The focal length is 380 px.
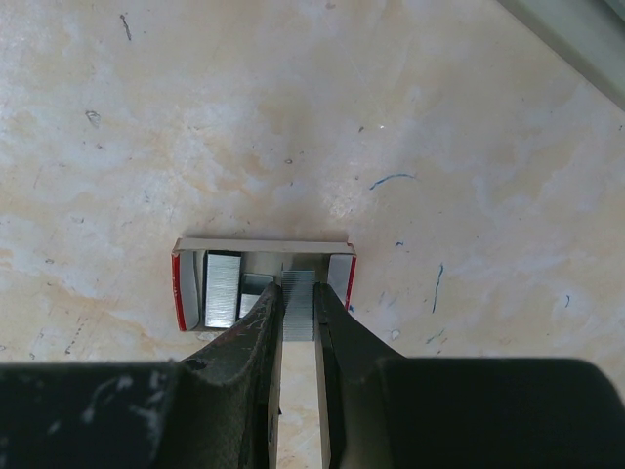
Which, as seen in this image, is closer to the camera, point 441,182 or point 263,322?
point 263,322

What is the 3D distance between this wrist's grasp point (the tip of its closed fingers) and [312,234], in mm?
22

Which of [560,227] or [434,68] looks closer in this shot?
[434,68]

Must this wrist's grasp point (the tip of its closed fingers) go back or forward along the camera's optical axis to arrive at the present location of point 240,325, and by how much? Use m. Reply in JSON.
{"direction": "back", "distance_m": 0.052}

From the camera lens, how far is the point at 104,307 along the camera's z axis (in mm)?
156

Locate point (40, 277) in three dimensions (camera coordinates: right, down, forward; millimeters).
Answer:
(-107, 16, 148)

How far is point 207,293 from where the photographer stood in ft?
0.492

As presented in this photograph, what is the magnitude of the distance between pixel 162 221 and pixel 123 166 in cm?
2.4

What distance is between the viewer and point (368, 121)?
0.138 m

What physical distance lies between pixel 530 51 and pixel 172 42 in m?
0.124

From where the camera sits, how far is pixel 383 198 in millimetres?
150

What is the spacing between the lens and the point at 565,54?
0.134 metres

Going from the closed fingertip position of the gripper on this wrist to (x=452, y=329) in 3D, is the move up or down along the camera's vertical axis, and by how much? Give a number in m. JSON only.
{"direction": "down", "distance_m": 0.023}

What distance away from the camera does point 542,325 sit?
0.598 feet

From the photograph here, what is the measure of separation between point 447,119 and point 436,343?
0.333 ft

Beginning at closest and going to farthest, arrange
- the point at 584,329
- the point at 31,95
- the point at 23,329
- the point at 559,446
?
1. the point at 559,446
2. the point at 31,95
3. the point at 23,329
4. the point at 584,329

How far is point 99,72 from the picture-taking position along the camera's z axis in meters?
0.124

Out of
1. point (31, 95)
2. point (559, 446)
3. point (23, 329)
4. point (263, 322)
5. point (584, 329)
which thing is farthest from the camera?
point (584, 329)

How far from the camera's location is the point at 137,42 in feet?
0.399

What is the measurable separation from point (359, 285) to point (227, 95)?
0.300 feet

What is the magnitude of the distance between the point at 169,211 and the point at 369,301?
0.090m

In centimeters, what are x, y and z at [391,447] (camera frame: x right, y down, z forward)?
(0.7, 1.9, 3.5)

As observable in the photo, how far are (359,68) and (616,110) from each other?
103 mm

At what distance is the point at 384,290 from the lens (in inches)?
6.53

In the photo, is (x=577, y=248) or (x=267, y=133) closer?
(x=267, y=133)

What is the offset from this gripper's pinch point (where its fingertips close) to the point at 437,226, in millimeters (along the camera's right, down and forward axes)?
(55, -25, 8)

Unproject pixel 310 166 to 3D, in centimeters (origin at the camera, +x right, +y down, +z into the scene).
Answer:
(-0.1, -2.6, 14.2)
